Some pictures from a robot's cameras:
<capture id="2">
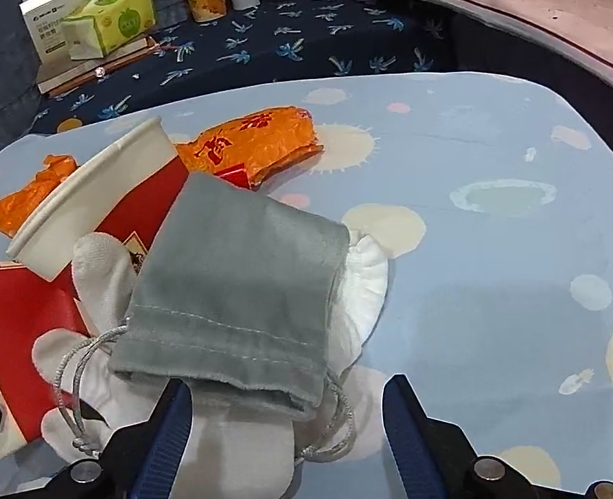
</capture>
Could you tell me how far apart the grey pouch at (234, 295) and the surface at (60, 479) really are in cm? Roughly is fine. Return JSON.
{"answer_cm": 9}

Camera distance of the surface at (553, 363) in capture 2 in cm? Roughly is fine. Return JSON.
{"answer_cm": 16}

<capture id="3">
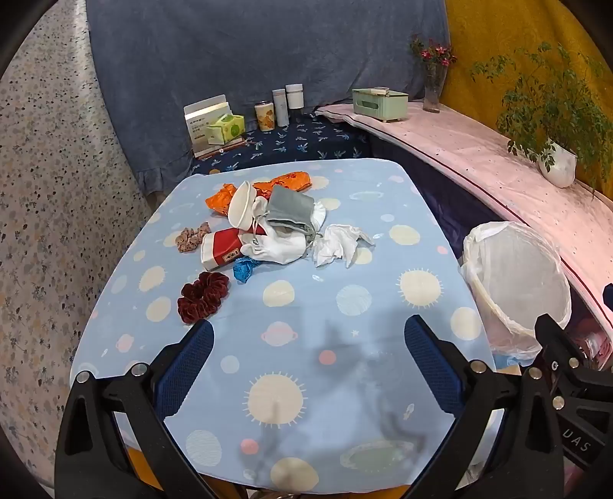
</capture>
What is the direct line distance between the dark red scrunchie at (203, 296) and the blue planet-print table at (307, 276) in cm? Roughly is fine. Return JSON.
{"answer_cm": 15}

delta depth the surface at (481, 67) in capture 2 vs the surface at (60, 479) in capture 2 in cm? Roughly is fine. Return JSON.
{"answer_cm": 61}

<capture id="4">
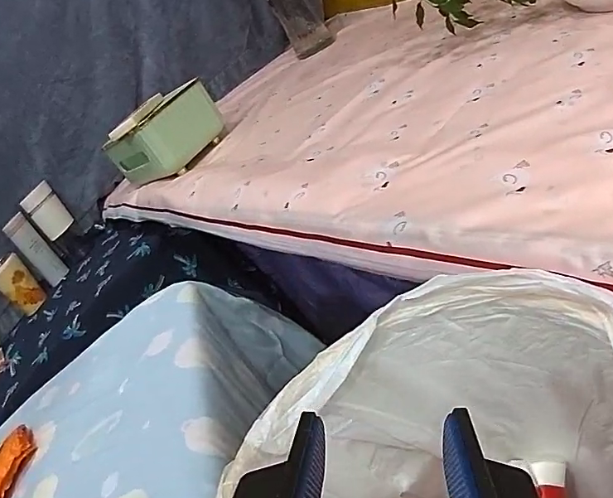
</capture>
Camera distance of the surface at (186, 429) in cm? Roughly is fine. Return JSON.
{"answer_cm": 36}

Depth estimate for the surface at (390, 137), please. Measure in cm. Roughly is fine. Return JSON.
{"answer_cm": 48}

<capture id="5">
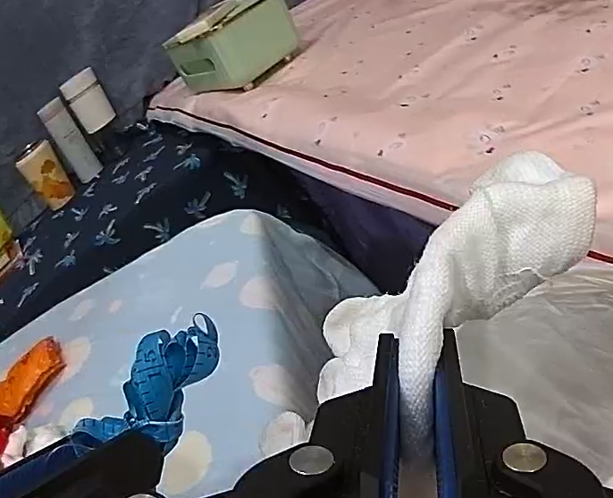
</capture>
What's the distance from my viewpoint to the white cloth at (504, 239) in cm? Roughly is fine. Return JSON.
{"answer_cm": 11}

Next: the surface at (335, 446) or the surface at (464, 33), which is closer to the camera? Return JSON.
{"answer": "surface at (335, 446)"}

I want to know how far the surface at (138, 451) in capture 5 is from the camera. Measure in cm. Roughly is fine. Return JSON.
{"answer_cm": 15}

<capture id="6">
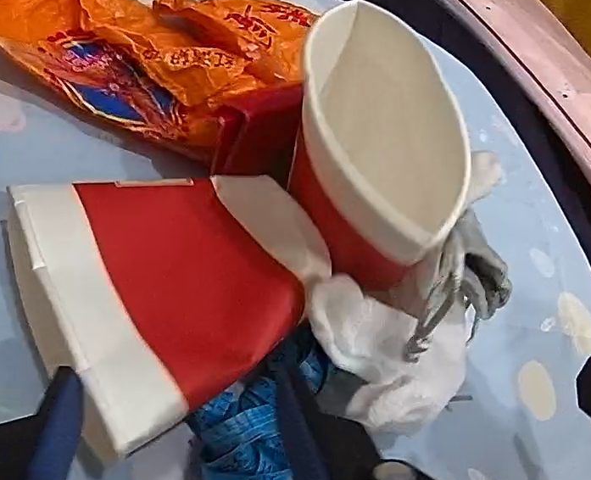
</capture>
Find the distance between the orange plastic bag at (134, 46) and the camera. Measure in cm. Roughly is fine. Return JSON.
{"answer_cm": 22}

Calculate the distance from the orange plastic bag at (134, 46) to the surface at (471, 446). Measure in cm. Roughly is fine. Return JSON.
{"answer_cm": 23}

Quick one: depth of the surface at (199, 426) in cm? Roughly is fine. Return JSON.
{"answer_cm": 15}

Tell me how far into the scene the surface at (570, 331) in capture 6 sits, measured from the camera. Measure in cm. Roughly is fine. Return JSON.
{"answer_cm": 30}

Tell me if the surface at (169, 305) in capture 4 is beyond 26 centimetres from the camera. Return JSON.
{"answer": true}

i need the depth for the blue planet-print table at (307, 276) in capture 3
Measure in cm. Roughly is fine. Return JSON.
{"answer_cm": 33}

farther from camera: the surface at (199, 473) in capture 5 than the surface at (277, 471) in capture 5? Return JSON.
{"answer": true}

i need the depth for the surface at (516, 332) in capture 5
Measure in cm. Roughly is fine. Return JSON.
{"answer_cm": 32}

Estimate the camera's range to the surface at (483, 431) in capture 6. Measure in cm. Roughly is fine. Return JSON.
{"answer_cm": 21}

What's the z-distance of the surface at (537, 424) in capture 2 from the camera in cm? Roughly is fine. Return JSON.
{"answer_cm": 14}

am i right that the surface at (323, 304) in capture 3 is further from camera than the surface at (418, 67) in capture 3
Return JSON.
{"answer": false}

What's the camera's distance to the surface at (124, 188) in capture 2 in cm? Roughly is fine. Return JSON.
{"answer_cm": 16}

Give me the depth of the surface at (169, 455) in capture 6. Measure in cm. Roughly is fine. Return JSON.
{"answer_cm": 14}

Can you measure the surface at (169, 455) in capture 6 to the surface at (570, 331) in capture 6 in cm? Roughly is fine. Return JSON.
{"answer_cm": 27}

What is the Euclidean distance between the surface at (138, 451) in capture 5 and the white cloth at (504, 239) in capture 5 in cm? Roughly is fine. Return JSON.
{"answer_cm": 11}

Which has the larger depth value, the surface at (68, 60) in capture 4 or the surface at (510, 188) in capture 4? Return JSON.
{"answer": "surface at (68, 60) in capture 4"}

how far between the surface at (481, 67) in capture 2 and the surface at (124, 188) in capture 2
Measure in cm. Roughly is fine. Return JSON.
{"answer_cm": 71}

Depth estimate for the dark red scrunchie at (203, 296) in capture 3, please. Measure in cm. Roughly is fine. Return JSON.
{"answer_cm": 30}

